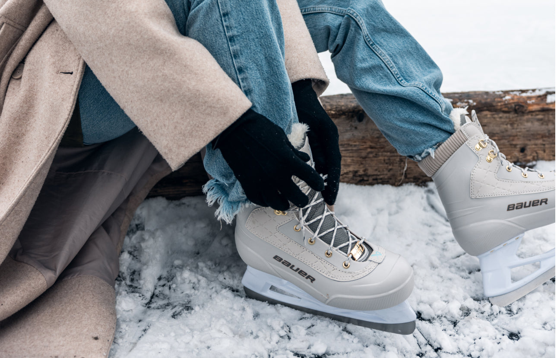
[request] I'd like the distance from the camera to the black glove at column 320, row 136.
(A) 65.4 centimeters
(B) 490.4 centimeters
(C) 128.0 centimeters
(D) 250.5 centimeters
[reply] A
[request] how far away is the skate boot at column 322, row 267 from the camera in this shot
(A) 66.4 centimeters
(B) 30.4 centimeters
[reply] A
[request] how far is the skate boot at column 322, row 267 from the black glove at column 320, row 136 in real life
(A) 18.3 centimeters
(B) 27.1 centimeters
[reply] A
[request] Can you tell how much farther the camera is from the surface at column 317, row 218 than from the surface at column 180, row 82?
(A) 14.0 centimeters
(B) 27.2 centimeters
(C) 7.2 centimeters
[reply] A
